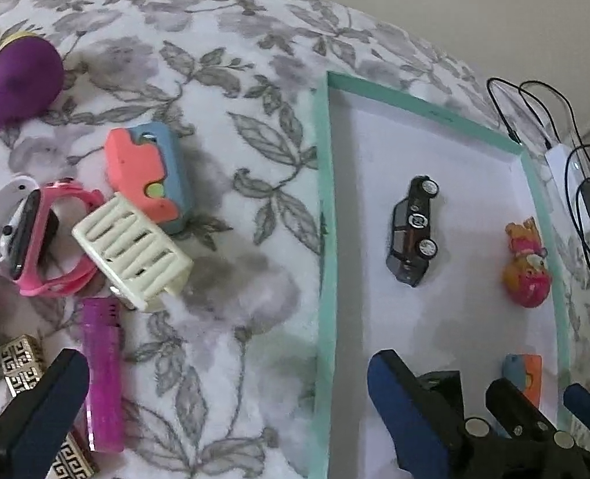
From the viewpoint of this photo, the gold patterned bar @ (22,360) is 5.0 inches away.
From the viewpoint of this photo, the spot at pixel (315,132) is 9.9 inches away.
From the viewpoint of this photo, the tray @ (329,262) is 7.4 inches away.
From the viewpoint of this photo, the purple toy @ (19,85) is 6.3 inches away.
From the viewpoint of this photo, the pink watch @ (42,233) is 5.2 inches away.
